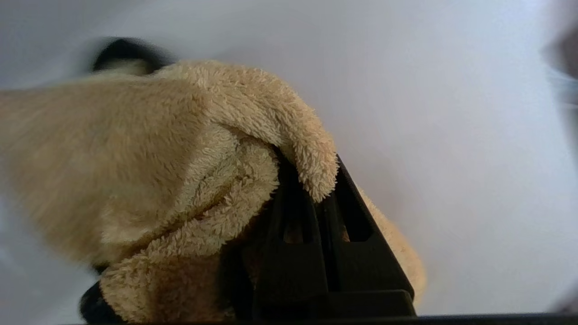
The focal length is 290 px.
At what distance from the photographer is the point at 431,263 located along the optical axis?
0.17 m

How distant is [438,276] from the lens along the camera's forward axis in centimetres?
17.5
